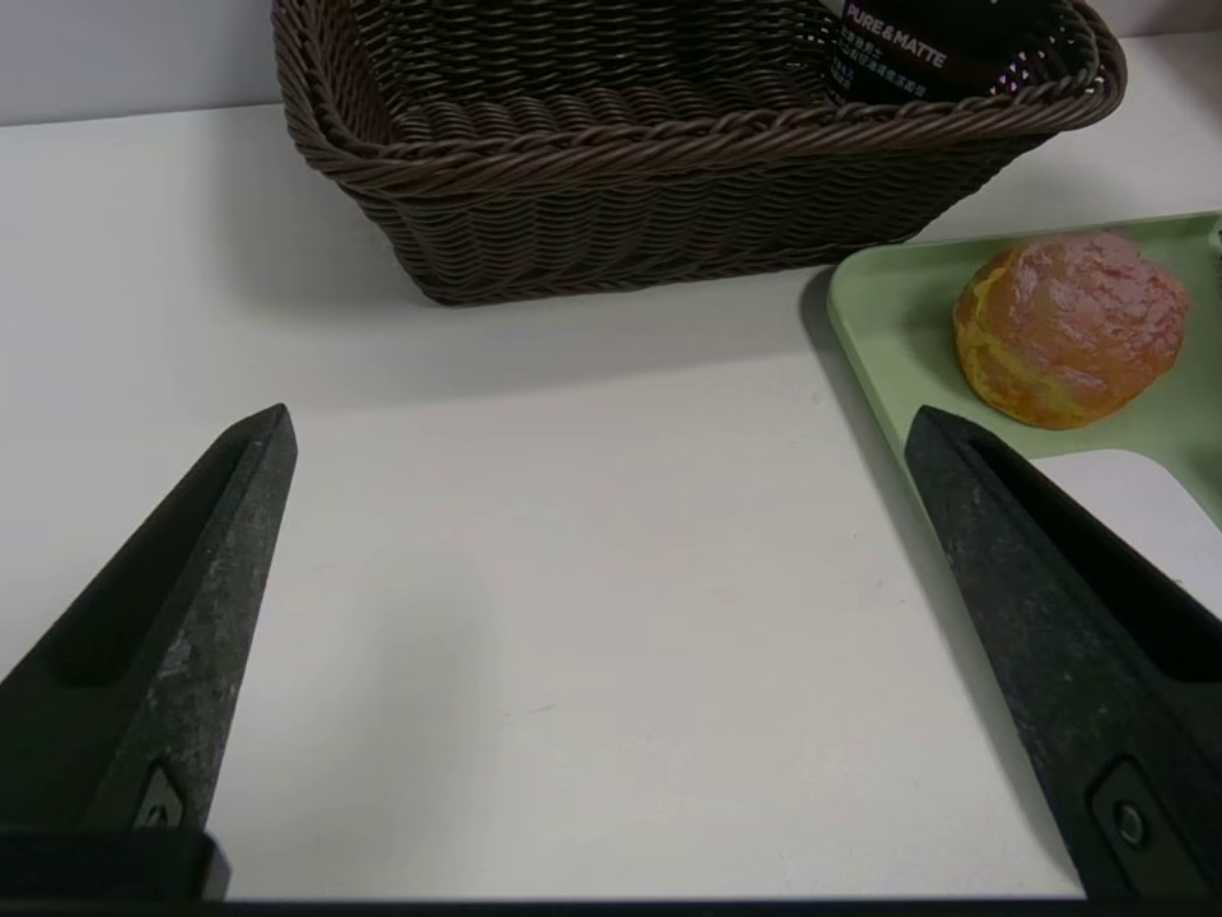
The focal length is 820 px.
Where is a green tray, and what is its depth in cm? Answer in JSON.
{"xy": [872, 333], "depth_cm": 34.0}
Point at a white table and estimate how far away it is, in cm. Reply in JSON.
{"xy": [509, 611], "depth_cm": 27.5}
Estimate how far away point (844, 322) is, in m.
0.330
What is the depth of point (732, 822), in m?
0.239
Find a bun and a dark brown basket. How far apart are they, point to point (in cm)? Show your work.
Bun: at (1069, 324), depth ≈ 28.4 cm
Dark brown basket: at (662, 167), depth ≈ 25.8 cm
Gap in the image plane ≈ 15.3 cm
Depth gap = 28.4 − 25.8 = 2.6 cm
Straight-line distance = √(gap in the image plane² + depth gap²) = √(15.3² + 2.6²) = 15.5 cm
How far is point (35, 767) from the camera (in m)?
0.064
